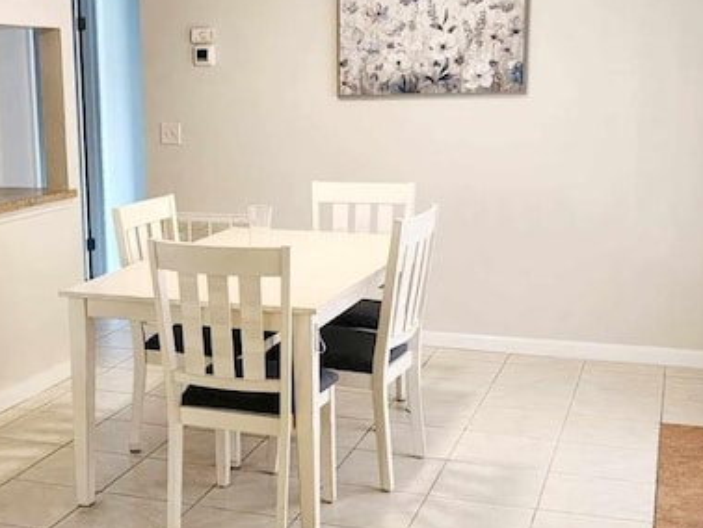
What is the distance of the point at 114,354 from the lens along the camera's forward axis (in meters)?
5.03

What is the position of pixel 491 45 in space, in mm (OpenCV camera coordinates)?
(652, -1019, 4743)

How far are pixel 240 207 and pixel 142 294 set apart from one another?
90.6 inches

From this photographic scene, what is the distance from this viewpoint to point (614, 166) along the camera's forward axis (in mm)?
4712

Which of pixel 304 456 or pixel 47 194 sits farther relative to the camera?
pixel 47 194

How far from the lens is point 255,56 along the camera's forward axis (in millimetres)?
5143

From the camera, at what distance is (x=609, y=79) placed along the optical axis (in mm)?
4646

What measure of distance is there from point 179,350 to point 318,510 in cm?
77

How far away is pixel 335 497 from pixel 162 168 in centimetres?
267

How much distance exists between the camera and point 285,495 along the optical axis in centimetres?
290

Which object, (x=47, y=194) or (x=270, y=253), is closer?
(x=270, y=253)

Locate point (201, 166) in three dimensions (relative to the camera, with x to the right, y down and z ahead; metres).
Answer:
(-0.80, -0.52, 5.34)

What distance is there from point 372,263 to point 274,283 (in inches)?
17.6

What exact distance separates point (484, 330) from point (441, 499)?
183 centimetres

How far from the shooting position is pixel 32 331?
14.3 feet

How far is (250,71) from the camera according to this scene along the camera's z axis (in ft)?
16.9

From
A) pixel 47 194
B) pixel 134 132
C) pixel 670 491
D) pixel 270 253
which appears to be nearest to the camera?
pixel 270 253

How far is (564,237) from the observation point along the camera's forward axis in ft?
15.9

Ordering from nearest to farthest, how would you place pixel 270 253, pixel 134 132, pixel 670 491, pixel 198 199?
pixel 270 253 → pixel 670 491 → pixel 198 199 → pixel 134 132

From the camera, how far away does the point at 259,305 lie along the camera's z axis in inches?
109

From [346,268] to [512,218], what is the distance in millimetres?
1701

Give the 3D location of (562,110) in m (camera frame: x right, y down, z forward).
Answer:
(0.97, -0.71, 4.73)

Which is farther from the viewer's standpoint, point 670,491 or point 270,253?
point 670,491
